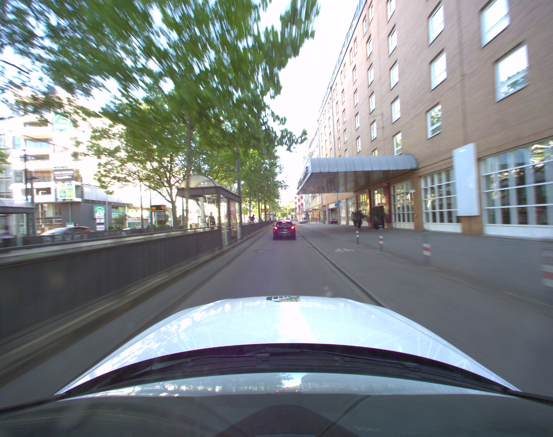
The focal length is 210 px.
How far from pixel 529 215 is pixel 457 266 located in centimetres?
801

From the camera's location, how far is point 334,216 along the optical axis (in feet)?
136

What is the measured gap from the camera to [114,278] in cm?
312

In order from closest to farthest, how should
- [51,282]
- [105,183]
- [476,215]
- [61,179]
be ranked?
[51,282] < [476,215] < [105,183] < [61,179]

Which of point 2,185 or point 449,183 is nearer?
point 449,183

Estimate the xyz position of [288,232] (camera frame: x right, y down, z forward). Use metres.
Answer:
(0.60, 1.08, 14.52)

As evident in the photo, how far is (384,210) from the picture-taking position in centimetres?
1806

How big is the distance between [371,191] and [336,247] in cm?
1424

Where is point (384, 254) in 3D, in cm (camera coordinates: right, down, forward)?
(390, 136, 771)

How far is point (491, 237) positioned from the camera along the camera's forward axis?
9567mm

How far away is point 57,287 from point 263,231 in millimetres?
22517

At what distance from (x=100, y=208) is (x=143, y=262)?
178 feet

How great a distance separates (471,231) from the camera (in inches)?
415

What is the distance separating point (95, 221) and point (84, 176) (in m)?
9.22

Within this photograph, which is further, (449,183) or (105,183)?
(105,183)

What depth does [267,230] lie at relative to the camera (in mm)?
26241

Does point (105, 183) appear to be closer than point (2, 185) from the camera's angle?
Yes

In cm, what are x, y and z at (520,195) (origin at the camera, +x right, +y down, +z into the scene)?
(998, -87, 859)

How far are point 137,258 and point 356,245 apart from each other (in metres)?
9.36

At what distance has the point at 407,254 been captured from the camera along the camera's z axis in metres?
7.37

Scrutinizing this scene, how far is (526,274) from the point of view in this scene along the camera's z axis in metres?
4.48

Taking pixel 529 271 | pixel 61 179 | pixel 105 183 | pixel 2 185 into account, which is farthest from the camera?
pixel 2 185

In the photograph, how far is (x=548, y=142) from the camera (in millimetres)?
7601
